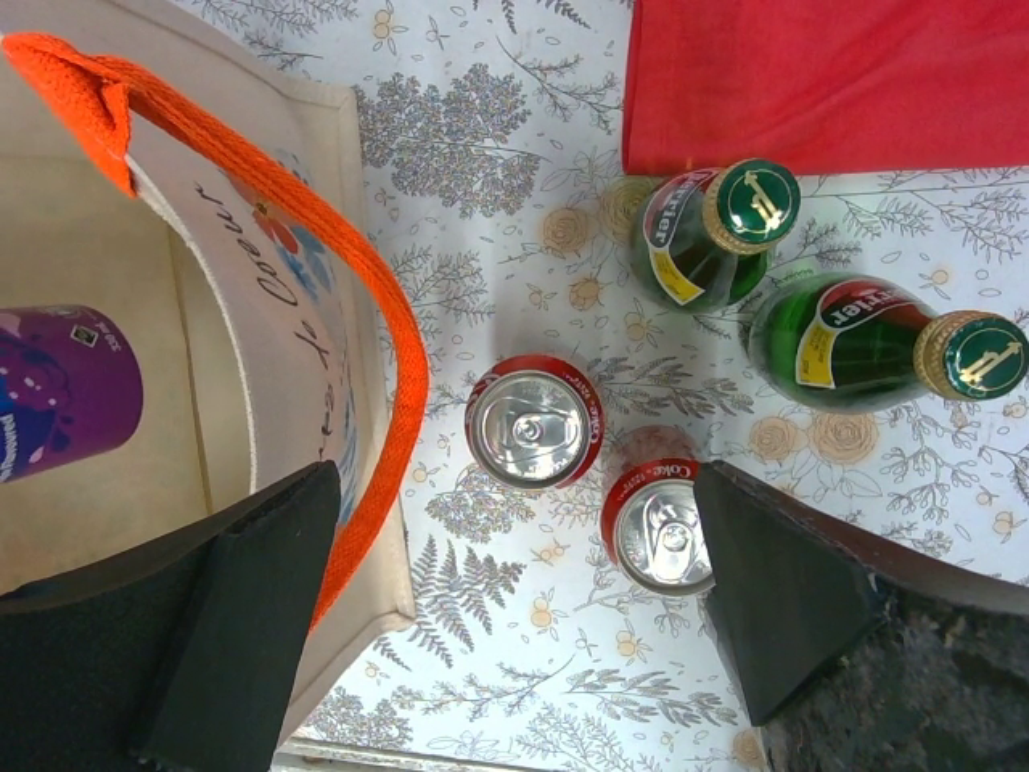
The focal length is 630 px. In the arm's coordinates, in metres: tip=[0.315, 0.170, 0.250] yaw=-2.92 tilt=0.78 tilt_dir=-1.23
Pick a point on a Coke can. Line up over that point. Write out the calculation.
Coke can: pixel (534, 414)
Spot straight below the gripper: (557, 407)
Offset right in the picture ≈ -0.011 m
Offset up in the picture ≈ -0.003 m
Picture right, in the arm's axes = (cos(yaw), sin(yaw)) = (cos(-2.92), sin(-2.92)) = (-0.976, -0.220)
Picture up, in the arm's axes = (-sin(yaw), cos(yaw)) = (0.220, -0.976)
Move = offset right * picture right + offset up * picture up = -0.011 * (-0.976, -0.220) + (-0.003) * (0.220, -0.976) = (0.010, 0.005) m
Goal = tip + move = (0.315, 0.170) + (0.010, 0.005) = (0.325, 0.175) m
Distance to move = sqrt(0.010^2 + 0.005^2) = 0.011 m
Lined up to begin with (within 0.02 m)? 0.011 < 0.02, so yes
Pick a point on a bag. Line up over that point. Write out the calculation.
Bag: pixel (248, 325)
Spot straight below the gripper: (557, 407)
Offset right in the picture ≈ -0.076 m
Offset up in the picture ≈ 0.036 m
Picture right, in the arm's axes = (cos(yaw), sin(yaw)) = (cos(-2.92), sin(-2.92)) = (-0.976, -0.220)
Picture up, in the arm's axes = (-sin(yaw), cos(yaw)) = (0.220, -0.976)
Move = offset right * picture right + offset up * picture up = -0.076 * (-0.976, -0.220) + 0.036 * (0.220, -0.976) = (0.082, -0.018) m
Goal = tip + move = (0.315, 0.170) + (0.082, -0.018) = (0.397, 0.152) m
Distance to move = sqrt(0.082^2 + (-0.018)^2) = 0.084 m
Lined up to begin with (within 0.02 m)? 0.084 >= 0.02, so no
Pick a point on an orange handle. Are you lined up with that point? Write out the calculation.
Orange handle: pixel (90, 92)
Spot straight below the gripper: (557, 407)
Offset right in the picture ≈ -0.102 m
Offset up in the picture ≈ 0.091 m
Picture right, in the arm's axes = (cos(yaw), sin(yaw)) = (cos(-2.92), sin(-2.92)) = (-0.976, -0.220)
Picture up, in the arm's axes = (-sin(yaw), cos(yaw)) = (0.220, -0.976)
Move = offset right * picture right + offset up * picture up = -0.102 * (-0.976, -0.220) + 0.091 * (0.220, -0.976) = (0.120, -0.066) m
Goal = tip + move = (0.315, 0.170) + (0.120, -0.066) = (0.435, 0.104) m
Distance to move = sqrt(0.120^2 + (-0.066)^2) = 0.137 m
Lined up (within 0.02 m)? 0.137 >= 0.02, so no
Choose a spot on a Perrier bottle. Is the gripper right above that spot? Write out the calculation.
Perrier bottle: pixel (848, 344)
Spot straight below the gripper: (557, 407)
Offset right in the picture ≈ 0.115 m
Offset up in the picture ≈ 0.027 m
Picture right, in the arm's axes = (cos(yaw), sin(yaw)) = (cos(-2.92), sin(-2.92)) = (-0.976, -0.220)
Picture up, in the arm's axes = (-sin(yaw), cos(yaw)) = (0.220, -0.976)
Move = offset right * picture right + offset up * picture up = 0.115 * (-0.976, -0.220) + 0.027 * (0.220, -0.976) = (-0.106, -0.052) m
Goal = tip + move = (0.315, 0.170) + (-0.106, -0.052) = (0.209, 0.118) m
Distance to move = sqrt((-0.106)^2 + (-0.052)^2) = 0.118 m
Lined up (within 0.02 m)? 0.118 >= 0.02, so no
